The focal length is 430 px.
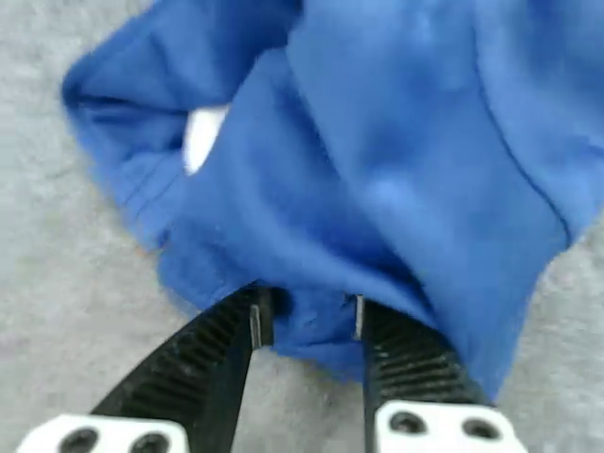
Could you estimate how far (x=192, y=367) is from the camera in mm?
91

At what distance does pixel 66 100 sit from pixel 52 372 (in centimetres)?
9.4

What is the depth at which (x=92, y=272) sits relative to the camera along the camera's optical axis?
0.150 m

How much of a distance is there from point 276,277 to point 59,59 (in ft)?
0.353

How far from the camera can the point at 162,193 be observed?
0.474 ft

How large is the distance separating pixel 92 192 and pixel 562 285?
0.168 meters

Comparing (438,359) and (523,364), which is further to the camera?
(523,364)

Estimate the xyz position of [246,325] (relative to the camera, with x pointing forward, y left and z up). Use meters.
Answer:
(0.113, 0.012, -0.027)

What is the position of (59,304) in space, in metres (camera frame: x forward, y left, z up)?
(0.150, 0.081, -0.029)

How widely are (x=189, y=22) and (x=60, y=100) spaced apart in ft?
0.176

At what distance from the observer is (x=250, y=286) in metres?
0.123

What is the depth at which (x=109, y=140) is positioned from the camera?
0.145m

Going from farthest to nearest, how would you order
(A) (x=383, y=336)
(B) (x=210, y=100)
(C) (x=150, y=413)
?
(B) (x=210, y=100)
(A) (x=383, y=336)
(C) (x=150, y=413)

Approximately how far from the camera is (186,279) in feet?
0.451

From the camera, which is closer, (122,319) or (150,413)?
(150,413)

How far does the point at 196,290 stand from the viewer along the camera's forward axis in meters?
0.137

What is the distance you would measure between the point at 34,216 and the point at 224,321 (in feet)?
0.288

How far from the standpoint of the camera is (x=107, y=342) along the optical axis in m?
0.151

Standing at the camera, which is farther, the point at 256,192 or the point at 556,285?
the point at 556,285

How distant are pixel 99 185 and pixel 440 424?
0.128m

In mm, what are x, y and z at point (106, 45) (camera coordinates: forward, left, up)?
(141, 61, 58)

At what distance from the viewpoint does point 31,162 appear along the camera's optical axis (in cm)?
14.8

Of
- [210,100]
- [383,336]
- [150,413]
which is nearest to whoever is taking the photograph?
[150,413]
